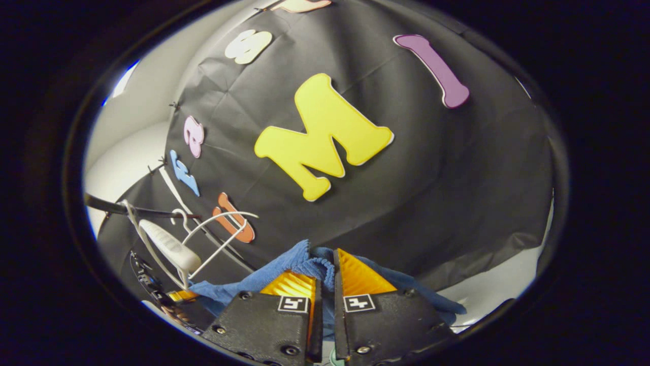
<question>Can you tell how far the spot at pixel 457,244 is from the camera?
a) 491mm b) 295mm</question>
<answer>a) 491mm</answer>
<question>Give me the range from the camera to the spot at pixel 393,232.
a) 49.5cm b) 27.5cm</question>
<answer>a) 49.5cm</answer>
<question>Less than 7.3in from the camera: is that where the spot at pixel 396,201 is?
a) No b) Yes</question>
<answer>a) No</answer>
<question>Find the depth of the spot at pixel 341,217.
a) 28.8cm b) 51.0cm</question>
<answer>b) 51.0cm</answer>
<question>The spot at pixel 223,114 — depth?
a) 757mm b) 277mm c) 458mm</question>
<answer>c) 458mm</answer>
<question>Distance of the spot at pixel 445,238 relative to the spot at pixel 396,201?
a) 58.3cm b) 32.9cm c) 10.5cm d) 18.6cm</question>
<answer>b) 32.9cm</answer>
